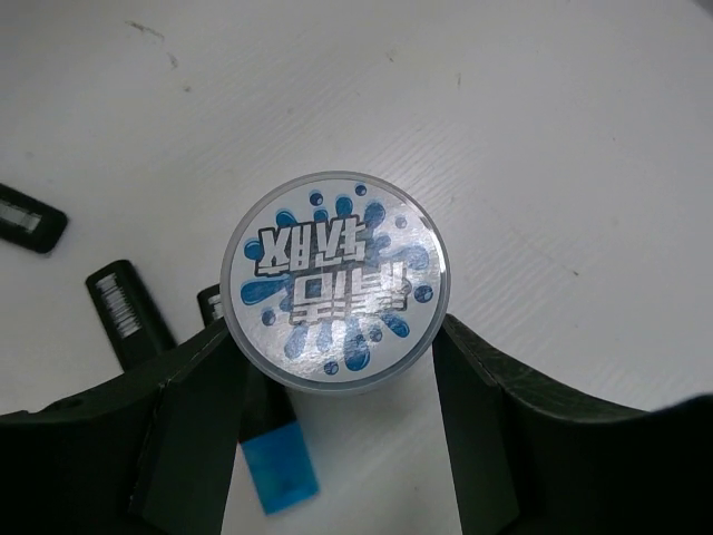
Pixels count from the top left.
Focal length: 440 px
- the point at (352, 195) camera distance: 12.8 centimeters
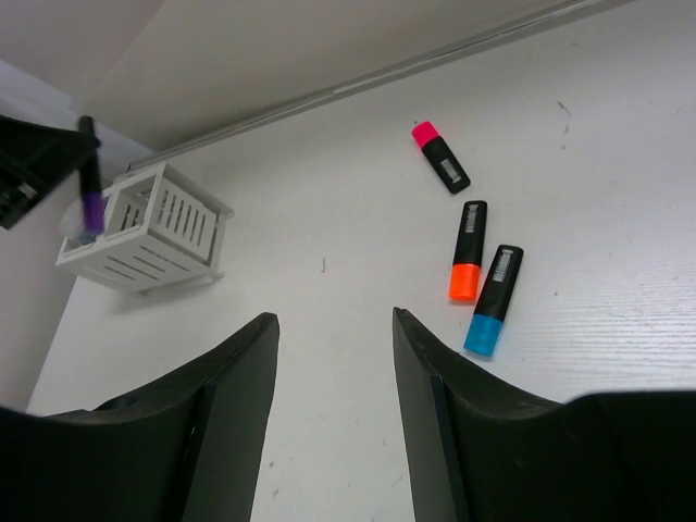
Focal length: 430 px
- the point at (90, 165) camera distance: 36.3 centimeters
